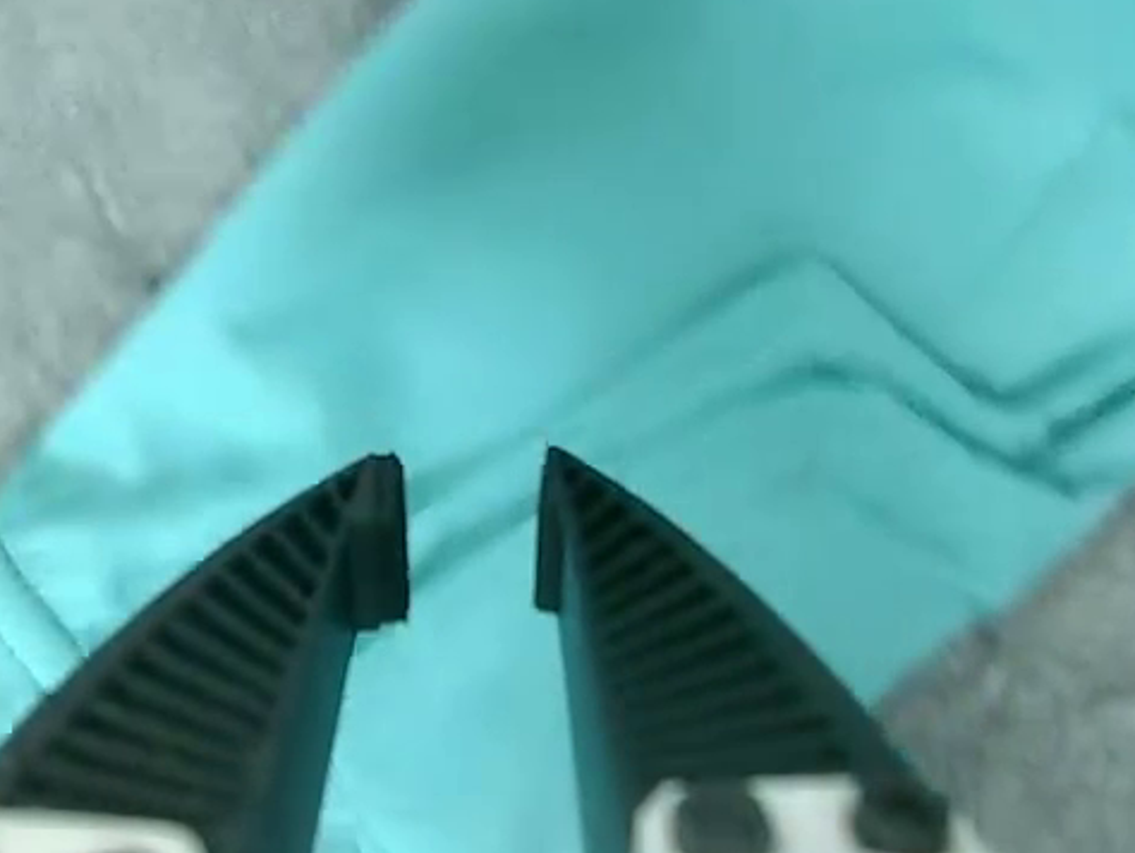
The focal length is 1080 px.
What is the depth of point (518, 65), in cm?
19.5
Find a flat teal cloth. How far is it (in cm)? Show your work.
Pixel: (736, 97)
Opposite edges: (367, 52), (992, 611)
Apparent size = sqrt((992 - 367)^2 + (611 - 52)^2) = 839 px
Real size: about 14.9 cm
Depth = focal length * real size / apparent size = 1080 * 14.9 / 839 = 19.2 cm
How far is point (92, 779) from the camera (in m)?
0.081
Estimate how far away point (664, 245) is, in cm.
19.4
